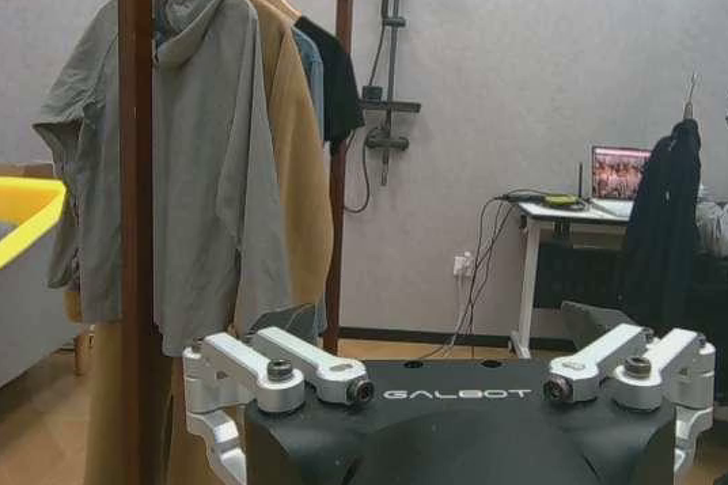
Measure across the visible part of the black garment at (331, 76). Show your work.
Actual span ~ 24.0 cm
Opposite edges: (319, 27), (347, 137)
Span in the image = sqrt((347 - 319)**2 + (137 - 27)**2) = 114 px
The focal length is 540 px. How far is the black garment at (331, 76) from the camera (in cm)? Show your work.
Depth = focal length * actual span / span in the image = 540 * 24.0 / 114 = 113.7 cm
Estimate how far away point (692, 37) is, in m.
2.433
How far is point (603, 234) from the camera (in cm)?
206.0
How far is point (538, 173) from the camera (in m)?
2.496
